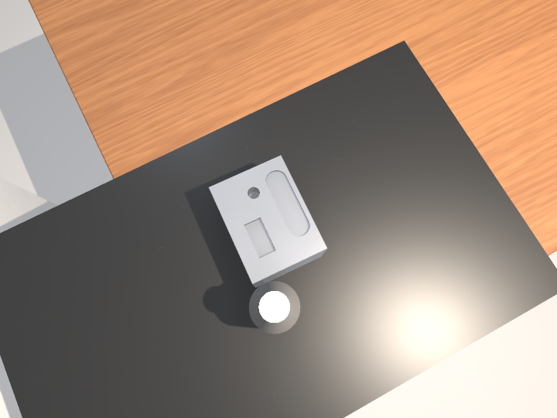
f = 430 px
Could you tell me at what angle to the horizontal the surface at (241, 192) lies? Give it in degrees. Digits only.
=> 0
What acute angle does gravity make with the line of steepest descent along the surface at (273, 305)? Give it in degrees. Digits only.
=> 90
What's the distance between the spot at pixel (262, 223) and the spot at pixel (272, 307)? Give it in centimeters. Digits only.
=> 12
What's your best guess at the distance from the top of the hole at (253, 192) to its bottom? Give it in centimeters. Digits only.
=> 2
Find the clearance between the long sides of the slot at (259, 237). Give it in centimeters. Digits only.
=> 2
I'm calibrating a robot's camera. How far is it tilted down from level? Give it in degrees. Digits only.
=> 77
